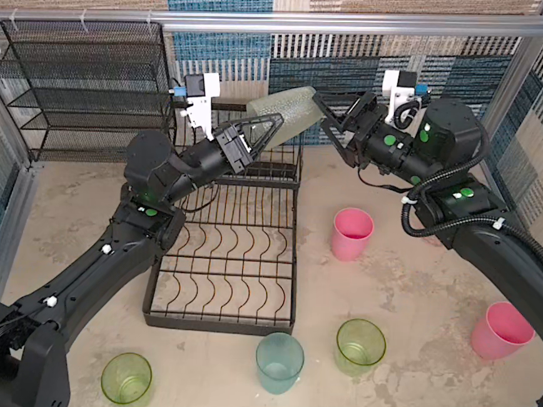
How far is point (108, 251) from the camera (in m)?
0.561
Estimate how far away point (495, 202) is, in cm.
57.5
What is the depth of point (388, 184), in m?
0.672
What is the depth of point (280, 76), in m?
1.117
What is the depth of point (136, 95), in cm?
114.4
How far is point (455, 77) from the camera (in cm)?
112.8
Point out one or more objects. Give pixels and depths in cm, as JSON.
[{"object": "green cup", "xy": [361, 343], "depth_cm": 89.7}, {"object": "teal frosted cup", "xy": [281, 360], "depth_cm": 86.2}, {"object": "opaque pink cup", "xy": [350, 236], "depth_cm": 94.3}, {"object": "black mesh shelf rack", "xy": [79, 90], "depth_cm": 112.8}]
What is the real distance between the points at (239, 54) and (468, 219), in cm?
67.1
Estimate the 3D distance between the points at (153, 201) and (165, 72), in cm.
47.1
